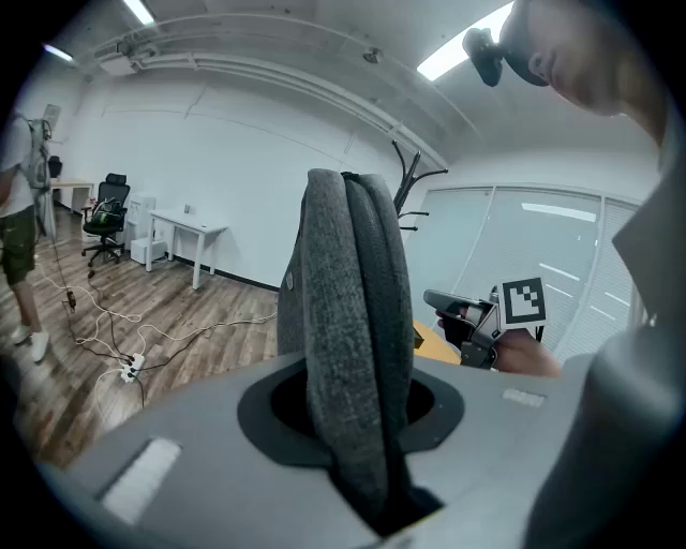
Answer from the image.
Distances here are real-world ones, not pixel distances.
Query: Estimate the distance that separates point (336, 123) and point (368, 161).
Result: Looks like 0.69m.
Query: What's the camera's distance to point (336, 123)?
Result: Estimated at 1.73m.
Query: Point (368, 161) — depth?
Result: 2.04m.
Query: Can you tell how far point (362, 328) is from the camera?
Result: Close to 0.07m.
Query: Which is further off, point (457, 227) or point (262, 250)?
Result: Farther: point (262, 250)
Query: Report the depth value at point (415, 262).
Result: Estimated at 2.06m.
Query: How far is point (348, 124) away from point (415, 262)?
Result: approx 2.11m
